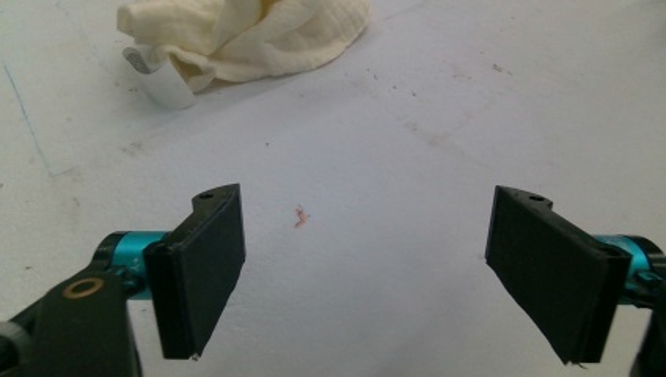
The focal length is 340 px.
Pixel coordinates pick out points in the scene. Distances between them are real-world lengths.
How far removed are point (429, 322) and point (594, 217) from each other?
0.110m

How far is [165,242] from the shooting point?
6.8 cm

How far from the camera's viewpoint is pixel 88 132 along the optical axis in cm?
20.3

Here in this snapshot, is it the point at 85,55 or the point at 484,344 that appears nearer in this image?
the point at 484,344

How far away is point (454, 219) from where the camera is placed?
0.174 metres

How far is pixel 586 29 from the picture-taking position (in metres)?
0.291

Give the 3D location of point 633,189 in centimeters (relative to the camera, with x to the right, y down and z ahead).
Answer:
(16.8, 0.0, 18.9)

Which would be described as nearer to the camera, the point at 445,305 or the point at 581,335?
the point at 581,335

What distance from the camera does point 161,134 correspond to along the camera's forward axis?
0.666ft

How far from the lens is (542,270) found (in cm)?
7.9

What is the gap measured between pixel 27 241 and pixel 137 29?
123 mm

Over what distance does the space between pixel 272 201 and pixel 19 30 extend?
26.6 cm

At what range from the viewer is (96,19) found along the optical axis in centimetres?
27.9

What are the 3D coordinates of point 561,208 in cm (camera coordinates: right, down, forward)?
(12.1, 1.0, 18.0)

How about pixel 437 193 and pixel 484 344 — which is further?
pixel 437 193

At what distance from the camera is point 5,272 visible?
0.494 feet

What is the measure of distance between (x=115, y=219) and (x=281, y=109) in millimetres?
112
